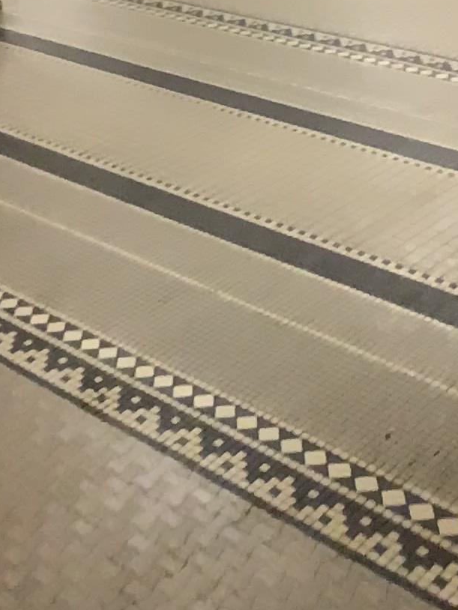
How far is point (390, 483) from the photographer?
2281 millimetres

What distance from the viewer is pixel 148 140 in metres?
3.78

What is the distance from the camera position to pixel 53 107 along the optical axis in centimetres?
409

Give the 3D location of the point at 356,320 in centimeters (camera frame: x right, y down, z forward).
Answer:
(29, 3, 279)

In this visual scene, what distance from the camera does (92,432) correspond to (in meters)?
2.50

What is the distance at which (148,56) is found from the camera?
4.44 meters

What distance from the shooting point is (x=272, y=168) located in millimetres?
3536

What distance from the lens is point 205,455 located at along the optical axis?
2407mm

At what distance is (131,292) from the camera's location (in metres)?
2.97

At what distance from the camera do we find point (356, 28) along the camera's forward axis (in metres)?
4.54
